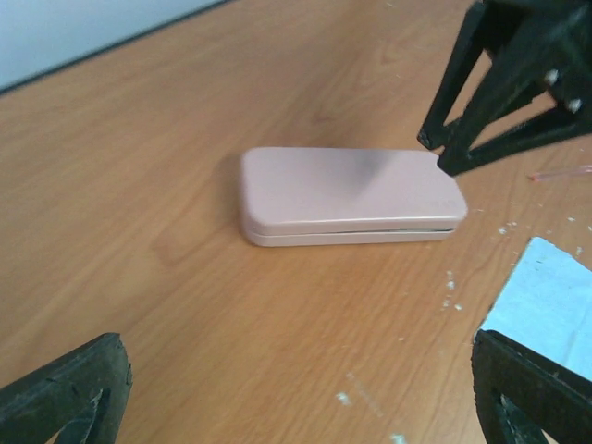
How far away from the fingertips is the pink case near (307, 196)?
Approximately 158 mm
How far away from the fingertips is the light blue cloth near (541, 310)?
Approximately 248 mm
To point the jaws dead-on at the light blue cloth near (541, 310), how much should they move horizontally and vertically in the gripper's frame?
179 mm right / 96 mm down
